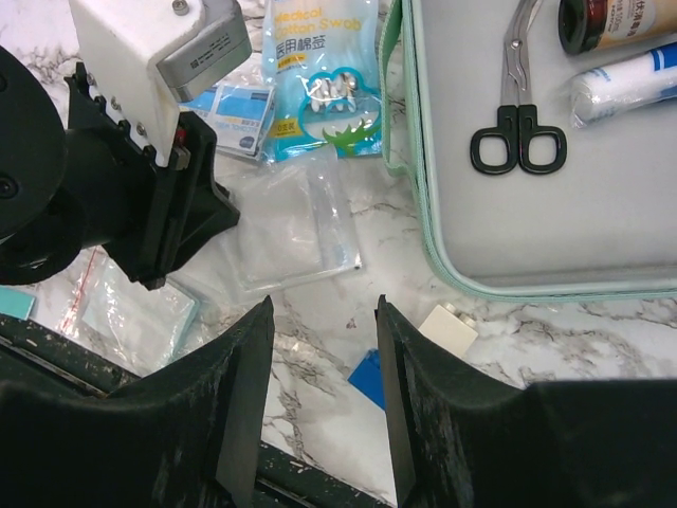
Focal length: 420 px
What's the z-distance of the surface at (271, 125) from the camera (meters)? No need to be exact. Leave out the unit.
0.31

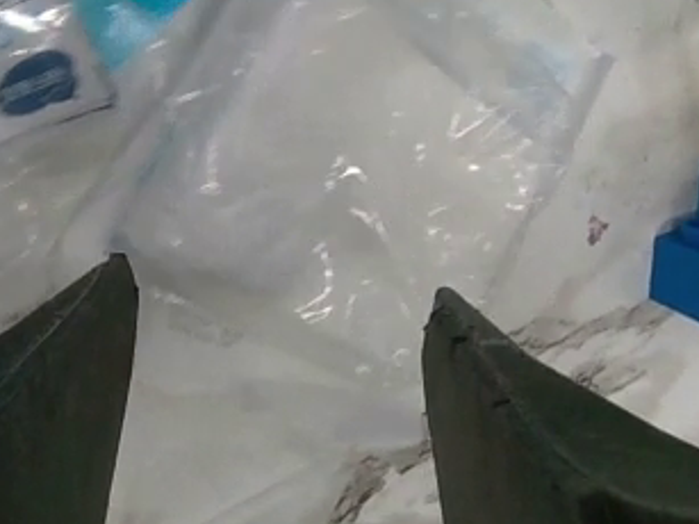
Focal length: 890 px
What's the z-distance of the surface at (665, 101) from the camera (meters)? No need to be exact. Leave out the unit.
0.23

